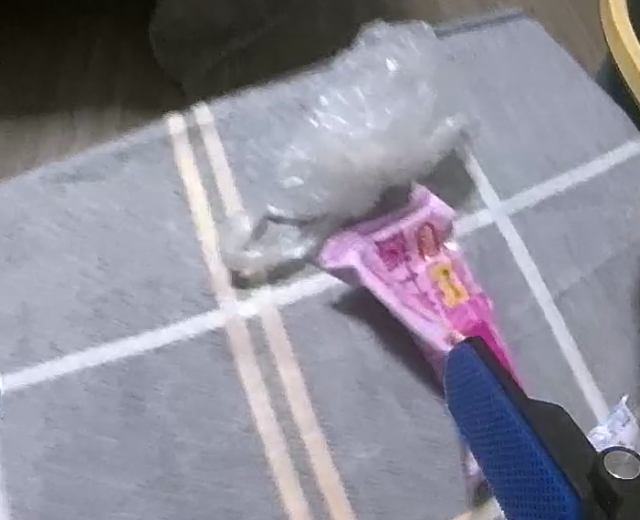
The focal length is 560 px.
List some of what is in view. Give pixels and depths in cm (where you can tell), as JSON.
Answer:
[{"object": "clear crumpled plastic bag", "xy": [361, 140]}, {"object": "grey plaid padded bench", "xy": [133, 413], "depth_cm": 21.0}, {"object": "pink printed snack wrapper", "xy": [416, 276], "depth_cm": 22.5}]

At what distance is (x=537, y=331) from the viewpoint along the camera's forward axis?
232mm

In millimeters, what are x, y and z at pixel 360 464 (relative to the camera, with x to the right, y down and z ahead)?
(17, 79, 207)

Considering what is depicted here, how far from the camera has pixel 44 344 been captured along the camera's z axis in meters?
0.22

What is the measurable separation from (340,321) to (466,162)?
4.01 inches

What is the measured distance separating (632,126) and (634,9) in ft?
0.40

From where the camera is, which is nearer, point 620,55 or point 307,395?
point 307,395

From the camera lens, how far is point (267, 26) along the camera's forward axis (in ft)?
2.01

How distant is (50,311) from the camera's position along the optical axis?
22.5cm

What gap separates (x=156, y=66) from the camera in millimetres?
595

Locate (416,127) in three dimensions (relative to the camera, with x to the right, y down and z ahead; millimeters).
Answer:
(42, -55, 230)

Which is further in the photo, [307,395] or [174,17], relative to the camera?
[174,17]

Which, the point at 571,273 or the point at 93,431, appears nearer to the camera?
the point at 93,431

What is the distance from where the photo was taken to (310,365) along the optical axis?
224 millimetres

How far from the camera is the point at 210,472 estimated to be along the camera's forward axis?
0.666 feet

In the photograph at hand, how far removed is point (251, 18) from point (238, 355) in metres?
0.48

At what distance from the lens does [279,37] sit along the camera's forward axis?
622 mm

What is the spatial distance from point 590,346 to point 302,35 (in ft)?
1.70
